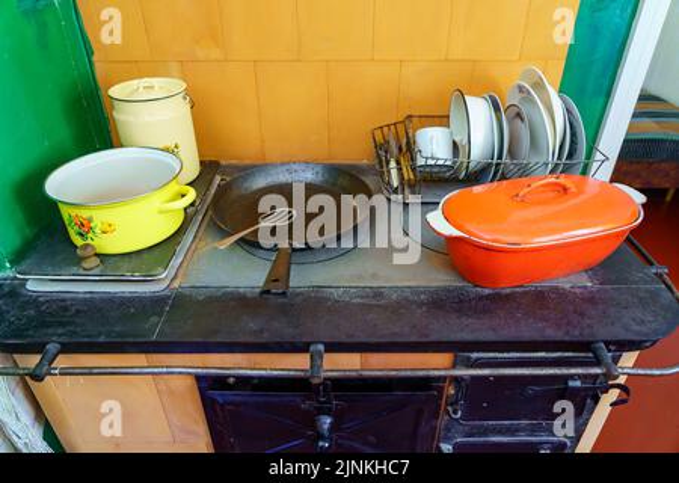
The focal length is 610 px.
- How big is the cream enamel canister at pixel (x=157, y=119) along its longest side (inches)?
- 8.8 in
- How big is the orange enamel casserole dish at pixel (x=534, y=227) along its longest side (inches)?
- 13.0 in
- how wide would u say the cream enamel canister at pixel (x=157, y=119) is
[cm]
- 15.5 cm
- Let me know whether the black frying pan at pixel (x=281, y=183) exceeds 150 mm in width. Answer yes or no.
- yes
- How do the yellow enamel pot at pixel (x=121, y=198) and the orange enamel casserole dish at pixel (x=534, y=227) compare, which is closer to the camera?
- the orange enamel casserole dish
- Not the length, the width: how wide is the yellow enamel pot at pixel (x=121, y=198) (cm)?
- 25.0 cm
